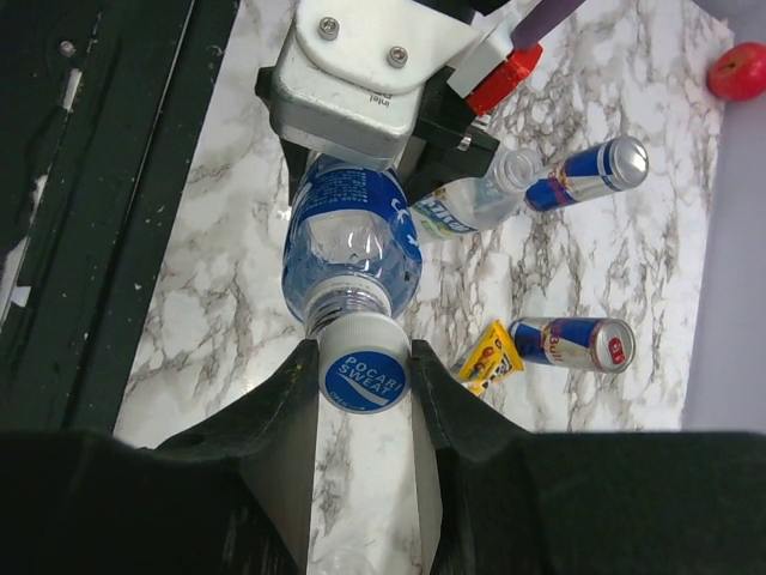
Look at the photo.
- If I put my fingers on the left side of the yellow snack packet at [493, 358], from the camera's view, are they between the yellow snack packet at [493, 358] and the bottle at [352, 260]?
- Yes
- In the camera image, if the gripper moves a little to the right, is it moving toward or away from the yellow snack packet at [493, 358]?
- Toward
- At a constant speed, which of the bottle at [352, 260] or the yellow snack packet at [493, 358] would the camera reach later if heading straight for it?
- The yellow snack packet
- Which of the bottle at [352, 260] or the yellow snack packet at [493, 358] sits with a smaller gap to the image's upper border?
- The bottle
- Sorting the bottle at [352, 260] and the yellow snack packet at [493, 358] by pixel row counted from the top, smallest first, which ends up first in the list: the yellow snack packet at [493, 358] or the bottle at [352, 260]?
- The bottle
